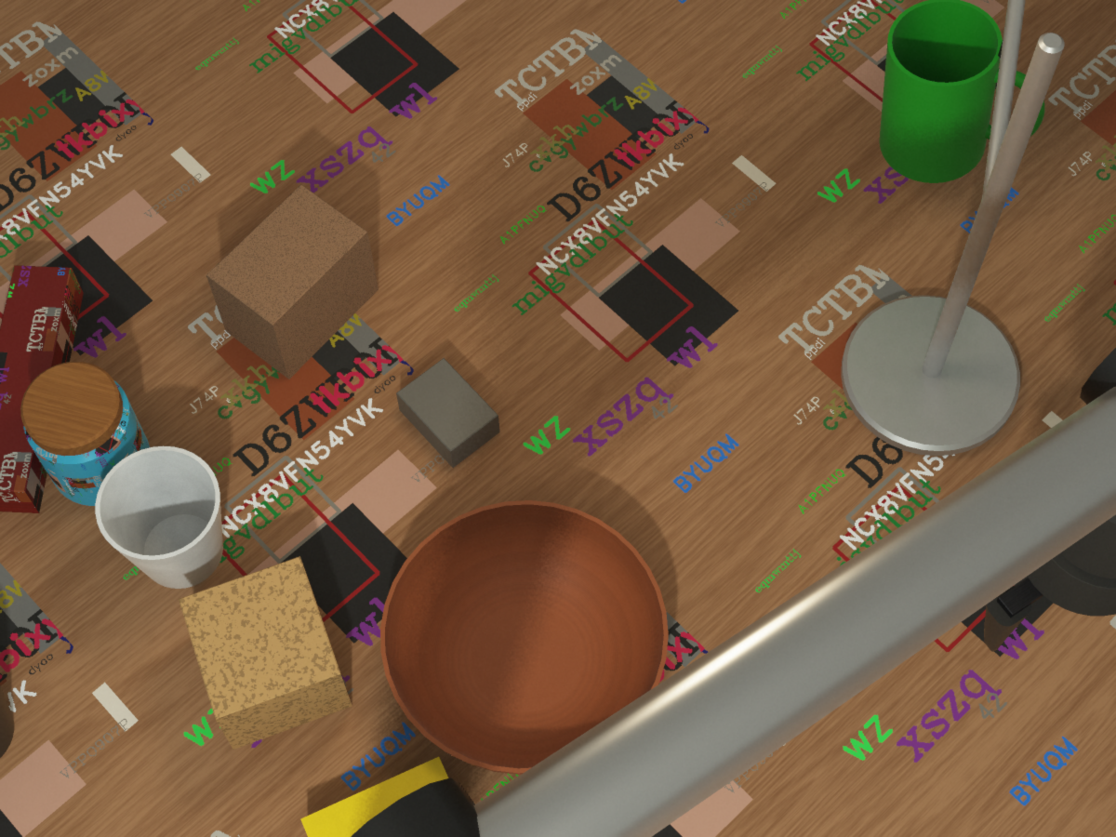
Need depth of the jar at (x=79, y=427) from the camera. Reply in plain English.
Roughly 4.0ft from the viewpoint.
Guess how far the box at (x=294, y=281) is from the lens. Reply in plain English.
It's about 4.2ft away.
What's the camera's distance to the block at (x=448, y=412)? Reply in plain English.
Roughly 4.3ft.
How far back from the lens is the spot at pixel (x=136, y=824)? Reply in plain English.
It's about 3.9ft away.
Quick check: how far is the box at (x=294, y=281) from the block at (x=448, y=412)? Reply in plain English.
0.5ft or so.
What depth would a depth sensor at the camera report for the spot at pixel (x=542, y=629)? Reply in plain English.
Maybe 4.1ft.
